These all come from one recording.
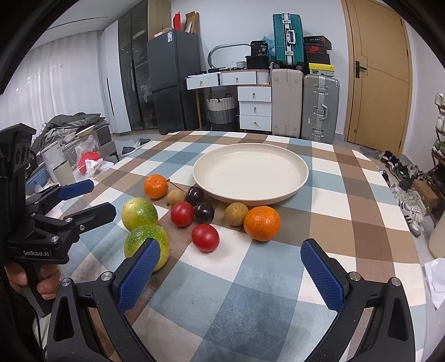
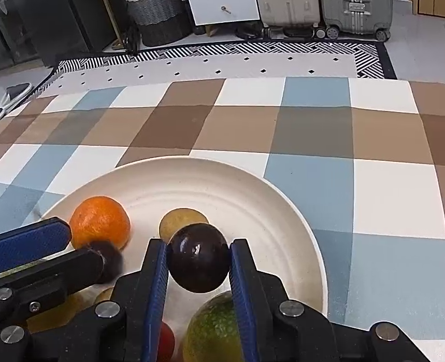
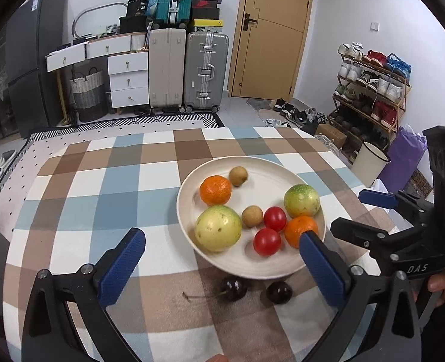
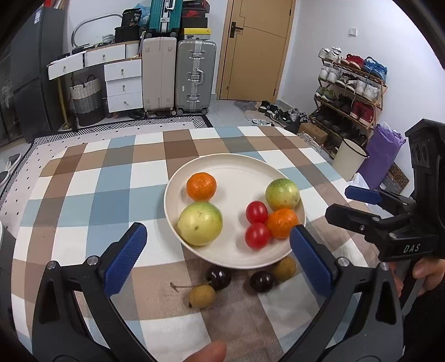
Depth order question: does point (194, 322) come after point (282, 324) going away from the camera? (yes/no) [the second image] Yes
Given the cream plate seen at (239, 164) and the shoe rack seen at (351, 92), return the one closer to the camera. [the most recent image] The cream plate
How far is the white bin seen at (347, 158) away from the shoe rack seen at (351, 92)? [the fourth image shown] 68 cm
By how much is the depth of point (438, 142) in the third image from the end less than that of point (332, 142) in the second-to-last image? 133 cm
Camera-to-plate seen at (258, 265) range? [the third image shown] 22 cm
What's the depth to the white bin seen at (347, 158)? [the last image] 113 cm
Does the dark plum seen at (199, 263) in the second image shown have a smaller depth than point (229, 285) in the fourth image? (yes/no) Yes
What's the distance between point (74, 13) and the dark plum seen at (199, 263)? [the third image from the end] 232 cm
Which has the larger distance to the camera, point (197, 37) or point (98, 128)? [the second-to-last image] Point (98, 128)
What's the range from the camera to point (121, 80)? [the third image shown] 139 cm
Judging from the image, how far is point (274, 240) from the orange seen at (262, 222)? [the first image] 4 cm
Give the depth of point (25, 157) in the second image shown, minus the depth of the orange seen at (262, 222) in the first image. 16 cm
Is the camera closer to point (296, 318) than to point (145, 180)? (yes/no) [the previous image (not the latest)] Yes
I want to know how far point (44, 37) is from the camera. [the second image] 206 cm
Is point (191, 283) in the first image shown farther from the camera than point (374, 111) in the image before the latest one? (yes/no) No
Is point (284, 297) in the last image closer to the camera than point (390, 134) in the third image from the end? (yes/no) Yes
